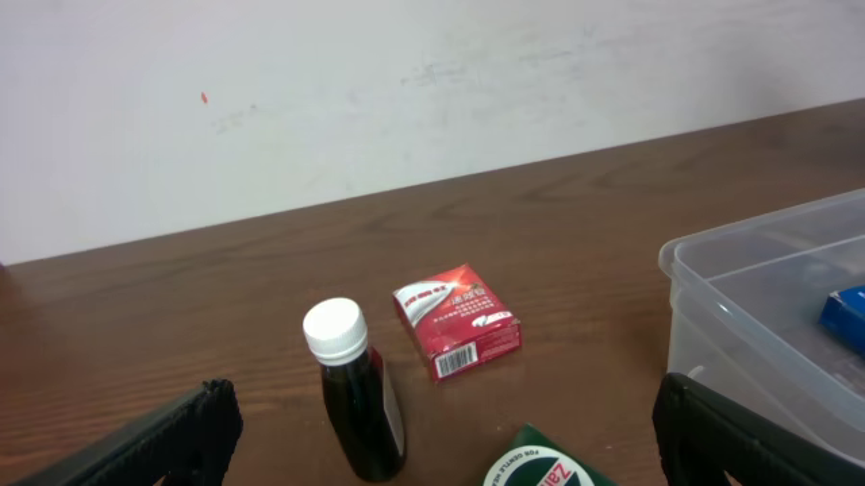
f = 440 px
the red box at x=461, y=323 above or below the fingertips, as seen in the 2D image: Above.
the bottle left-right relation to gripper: Left.
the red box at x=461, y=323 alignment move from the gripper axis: 19 mm to the right and 118 mm down.
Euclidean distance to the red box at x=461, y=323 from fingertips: 223 mm.
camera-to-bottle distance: 227 mm.
